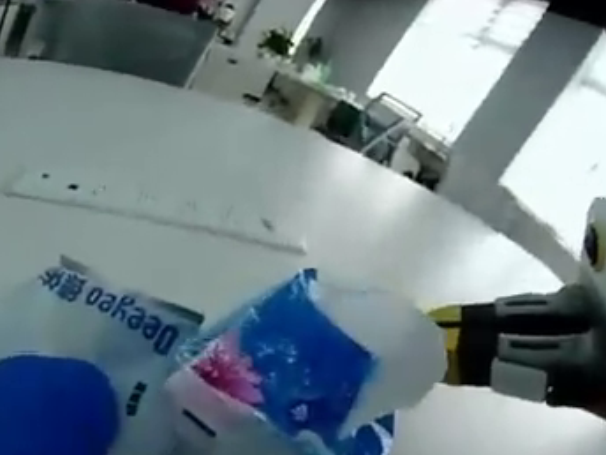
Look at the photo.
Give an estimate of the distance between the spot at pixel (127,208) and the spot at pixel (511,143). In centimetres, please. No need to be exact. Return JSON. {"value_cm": 285}
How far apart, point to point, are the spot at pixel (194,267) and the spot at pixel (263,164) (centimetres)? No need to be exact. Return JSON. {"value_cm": 29}
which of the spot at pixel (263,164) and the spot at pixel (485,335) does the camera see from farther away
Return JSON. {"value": "spot at pixel (263,164)"}
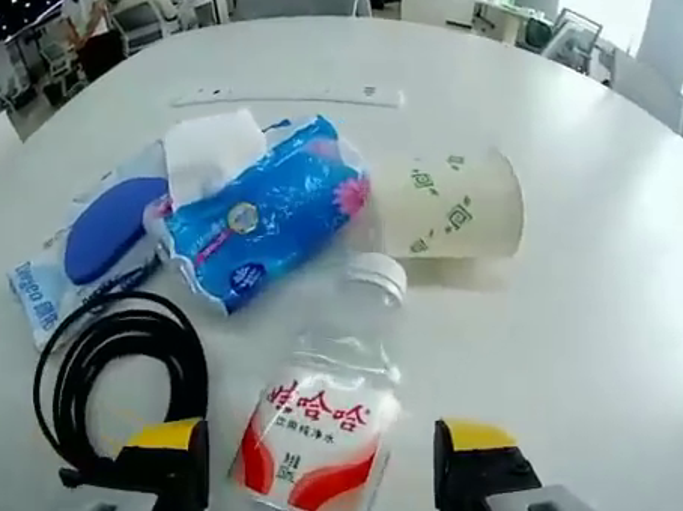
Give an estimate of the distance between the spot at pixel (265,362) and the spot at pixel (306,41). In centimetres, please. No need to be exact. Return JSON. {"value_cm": 60}
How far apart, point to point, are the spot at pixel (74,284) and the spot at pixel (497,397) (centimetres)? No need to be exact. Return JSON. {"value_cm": 30}
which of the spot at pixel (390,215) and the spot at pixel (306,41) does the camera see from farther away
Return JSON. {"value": "spot at pixel (306,41)"}
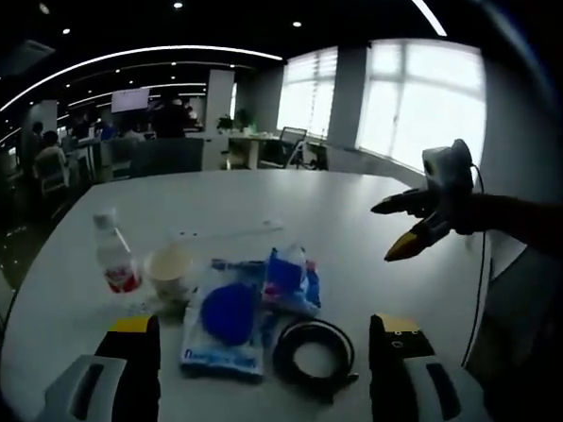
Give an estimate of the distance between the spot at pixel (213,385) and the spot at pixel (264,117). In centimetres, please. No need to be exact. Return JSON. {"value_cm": 530}
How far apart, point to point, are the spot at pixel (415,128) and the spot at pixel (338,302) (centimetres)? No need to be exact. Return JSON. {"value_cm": 245}
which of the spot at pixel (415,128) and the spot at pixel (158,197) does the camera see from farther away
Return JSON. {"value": "spot at pixel (415,128)"}
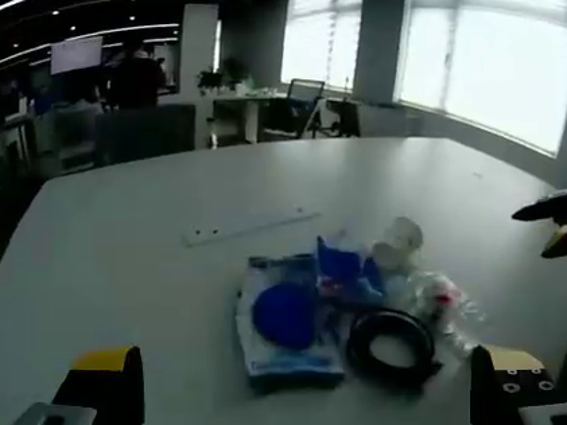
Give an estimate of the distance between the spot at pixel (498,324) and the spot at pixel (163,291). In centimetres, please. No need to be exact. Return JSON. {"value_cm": 51}
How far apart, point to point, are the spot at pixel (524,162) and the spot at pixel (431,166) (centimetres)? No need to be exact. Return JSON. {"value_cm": 154}
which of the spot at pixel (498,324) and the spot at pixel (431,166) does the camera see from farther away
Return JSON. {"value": "spot at pixel (431,166)"}
